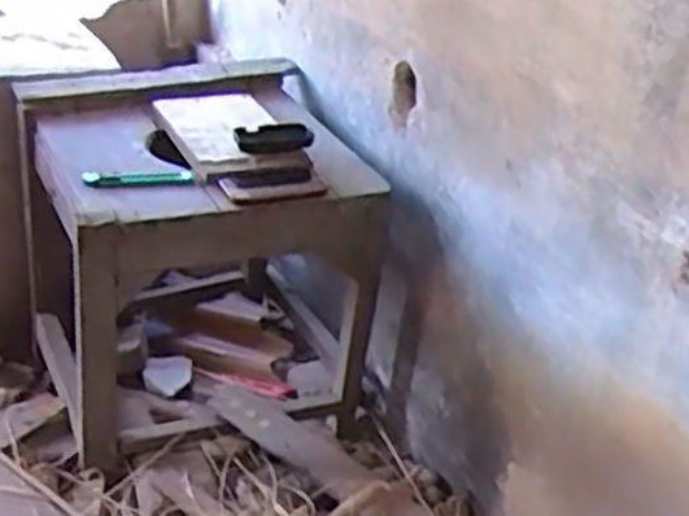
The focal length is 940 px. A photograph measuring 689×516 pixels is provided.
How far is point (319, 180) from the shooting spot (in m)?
1.364

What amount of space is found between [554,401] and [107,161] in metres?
0.730

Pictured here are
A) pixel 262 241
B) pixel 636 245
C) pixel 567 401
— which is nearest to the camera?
pixel 636 245

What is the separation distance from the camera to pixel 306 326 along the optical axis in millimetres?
1859

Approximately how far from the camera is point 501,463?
1.299 metres

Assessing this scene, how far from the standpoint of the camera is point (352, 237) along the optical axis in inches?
51.92

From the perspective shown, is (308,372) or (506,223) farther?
(308,372)

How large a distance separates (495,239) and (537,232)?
77 mm

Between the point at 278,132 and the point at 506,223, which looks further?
the point at 278,132

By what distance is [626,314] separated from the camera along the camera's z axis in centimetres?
101.3

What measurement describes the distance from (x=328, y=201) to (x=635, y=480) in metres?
0.514

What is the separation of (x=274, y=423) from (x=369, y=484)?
0.189m

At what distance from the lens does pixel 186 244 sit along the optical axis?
3.983 feet

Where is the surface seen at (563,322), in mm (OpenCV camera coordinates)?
(257, 75, 1111)

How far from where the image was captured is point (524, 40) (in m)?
1.068

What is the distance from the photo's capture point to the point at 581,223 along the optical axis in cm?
103.5

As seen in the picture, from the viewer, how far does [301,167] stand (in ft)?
4.441

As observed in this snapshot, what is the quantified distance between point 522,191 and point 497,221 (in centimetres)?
6.0

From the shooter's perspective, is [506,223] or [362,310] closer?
[506,223]

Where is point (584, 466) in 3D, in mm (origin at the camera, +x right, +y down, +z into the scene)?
(288, 250, 1138)

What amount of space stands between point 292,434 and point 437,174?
0.453 metres

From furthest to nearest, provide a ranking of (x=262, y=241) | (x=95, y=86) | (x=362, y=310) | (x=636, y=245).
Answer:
(x=95, y=86) → (x=362, y=310) → (x=262, y=241) → (x=636, y=245)

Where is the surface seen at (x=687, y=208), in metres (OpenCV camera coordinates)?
(0.323, -0.047, 0.897)
